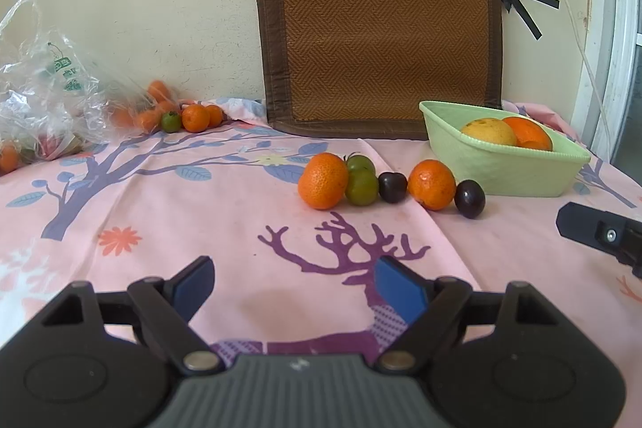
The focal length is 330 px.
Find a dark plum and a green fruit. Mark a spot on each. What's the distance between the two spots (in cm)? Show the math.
Dark plum: at (392, 186), depth ≈ 25.3 cm
Green fruit: at (170, 123), depth ≈ 41.0 cm
Gap in the image plane ≈ 25.7 cm
Depth gap = 41.0 - 25.3 = 15.7 cm
Straight-line distance = √(gap in the image plane² + depth gap²) = √(25.7² + 15.7²) = 30.1 cm
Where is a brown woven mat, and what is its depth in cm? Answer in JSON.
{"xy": [380, 25], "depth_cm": 43.4}
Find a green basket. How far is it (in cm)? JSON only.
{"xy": [514, 168], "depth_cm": 25.3}
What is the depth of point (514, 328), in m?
0.062
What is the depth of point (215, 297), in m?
0.168
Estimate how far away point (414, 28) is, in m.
0.434
